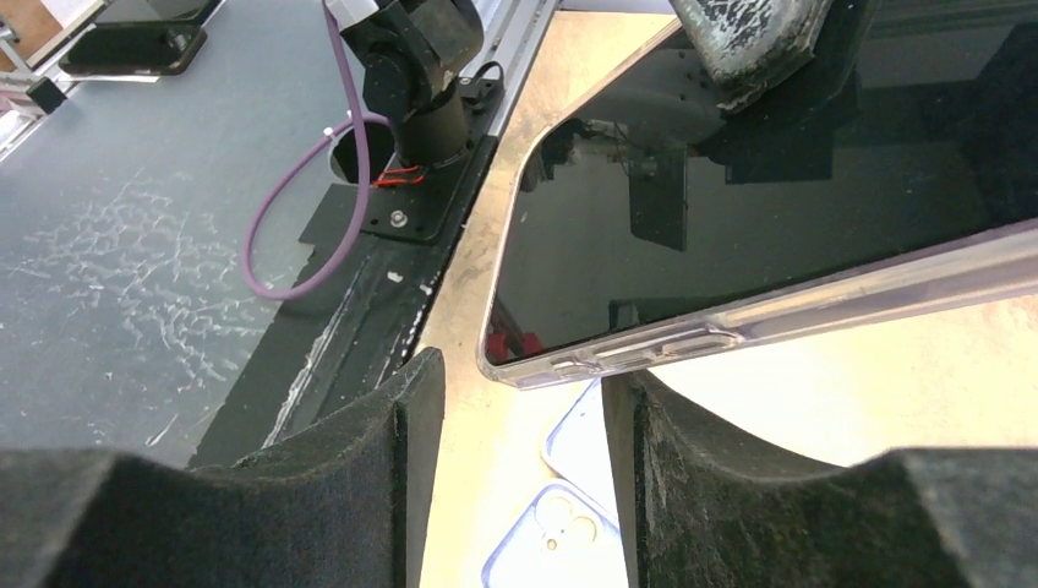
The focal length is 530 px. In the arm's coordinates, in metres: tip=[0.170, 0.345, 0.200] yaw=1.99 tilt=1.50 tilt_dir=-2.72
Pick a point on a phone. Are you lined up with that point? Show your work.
Phone: at (560, 550)
Where the gripper would land if lowered straight down: (523, 357)
Gap right in the picture ≈ -0.003 m
Gap up in the picture ≈ -0.018 m
Picture right, in the arm's axes = (cos(yaw), sin(yaw)) = (cos(1.99), sin(1.99)) = (-0.407, 0.913)
Picture up, in the arm's axes = (-sin(yaw), cos(yaw)) = (-0.913, -0.407)
Move = gap right · picture right + gap up · picture up = -0.003 · (-0.407, 0.913) + (-0.018) · (-0.913, -0.407) = (0.018, 0.005) m
New position = tip + move = (0.170, 0.345) + (0.018, 0.005) = (0.188, 0.350) m
Distance to move = √(0.018² + 0.005²) = 0.019 m
Lined up (within 0.02 m)? 0.019 < 0.02, so yes
